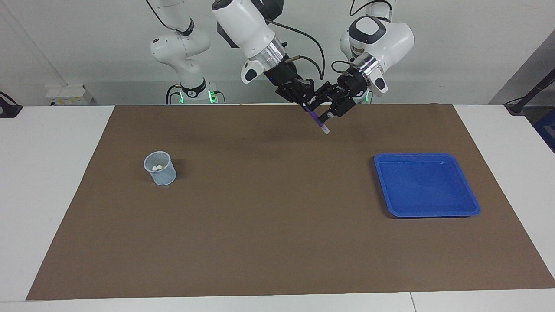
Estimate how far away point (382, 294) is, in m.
0.786
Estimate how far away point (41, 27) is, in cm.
152.4
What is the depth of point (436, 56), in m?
1.809
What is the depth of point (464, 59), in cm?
183.1
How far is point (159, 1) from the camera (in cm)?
94.2
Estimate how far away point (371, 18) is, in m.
0.742
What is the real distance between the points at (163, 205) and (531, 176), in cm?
141.2
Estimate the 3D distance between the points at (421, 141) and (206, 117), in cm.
93.7
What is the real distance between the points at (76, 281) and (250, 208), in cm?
56.0
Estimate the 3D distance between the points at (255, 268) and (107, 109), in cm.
97.3
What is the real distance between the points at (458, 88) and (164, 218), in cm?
223.2
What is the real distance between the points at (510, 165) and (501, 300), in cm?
55.7
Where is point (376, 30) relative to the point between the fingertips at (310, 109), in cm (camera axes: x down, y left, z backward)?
-20.9, -17.5, 3.8
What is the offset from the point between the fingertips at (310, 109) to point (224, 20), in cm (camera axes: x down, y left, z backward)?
-15.1, 20.6, 20.5
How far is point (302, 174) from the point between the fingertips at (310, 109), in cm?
33.2
